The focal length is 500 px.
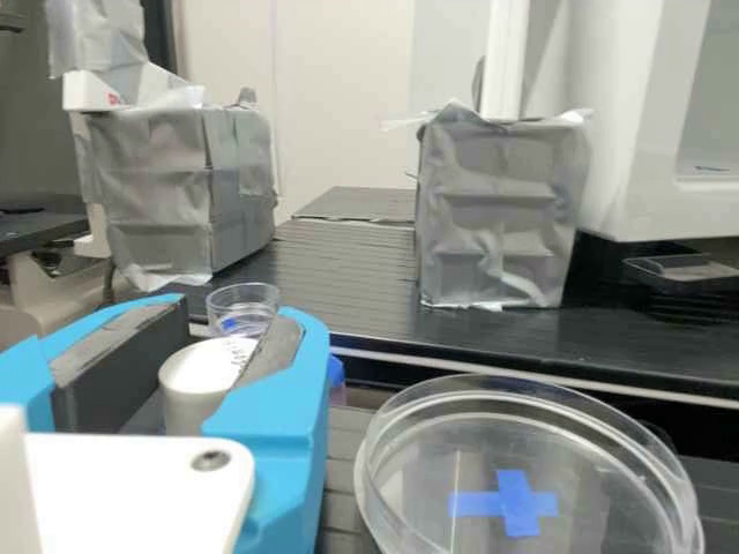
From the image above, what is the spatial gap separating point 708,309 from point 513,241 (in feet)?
0.42

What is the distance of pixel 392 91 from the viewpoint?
3.627 ft

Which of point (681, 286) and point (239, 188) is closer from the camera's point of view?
point (681, 286)

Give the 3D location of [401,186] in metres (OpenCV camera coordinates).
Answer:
(0.063, -0.210, 1.166)

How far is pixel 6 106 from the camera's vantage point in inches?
18.58

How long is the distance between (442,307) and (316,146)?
37.15 inches

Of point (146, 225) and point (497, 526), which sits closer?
point (497, 526)

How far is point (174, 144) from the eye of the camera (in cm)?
33.4

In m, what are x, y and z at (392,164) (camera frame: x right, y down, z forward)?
(0.041, -0.259, 1.156)

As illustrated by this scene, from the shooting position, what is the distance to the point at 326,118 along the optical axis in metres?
1.16

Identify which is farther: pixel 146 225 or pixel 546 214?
pixel 146 225

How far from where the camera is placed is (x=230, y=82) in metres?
1.19

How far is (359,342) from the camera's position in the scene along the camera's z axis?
10.79 inches

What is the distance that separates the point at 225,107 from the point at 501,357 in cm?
25.7

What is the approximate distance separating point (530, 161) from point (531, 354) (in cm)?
11.1

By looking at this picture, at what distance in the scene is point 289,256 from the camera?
412mm

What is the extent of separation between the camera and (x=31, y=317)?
395mm

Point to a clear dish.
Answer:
[589, 478]
